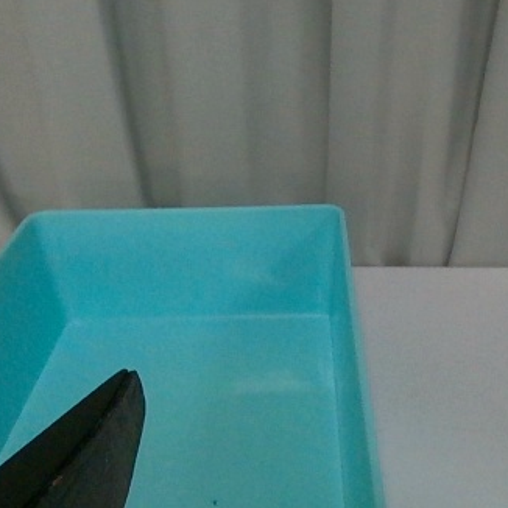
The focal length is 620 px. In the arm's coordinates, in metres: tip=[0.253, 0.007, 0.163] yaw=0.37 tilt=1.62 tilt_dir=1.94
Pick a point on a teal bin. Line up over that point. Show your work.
Teal bin: pixel (206, 377)
Going straight down, the gripper lands: below the picture
Gap right in the picture ≈ -0.091 m
Gap up in the picture ≈ 0.279 m
Picture right, in the arm's axes = (cos(yaw), sin(yaw)) = (cos(0.37), sin(0.37)) = (0.932, 0.362)
Picture up, in the arm's axes = (-sin(yaw), cos(yaw)) = (-0.362, 0.932)
Move = gap right × picture right + gap up × picture up = -0.091 × (0.932, 0.362) + 0.279 × (-0.362, 0.932) = (-0.186, 0.227) m
Goal = tip + move = (0.253, 0.007) + (-0.186, 0.227) = (0.067, 0.234) m
Length of the move = √((-0.186)² + 0.227²) = 0.293 m
Lined up to begin with (within 0.02 m)? 0.293 ≥ 0.02, so no
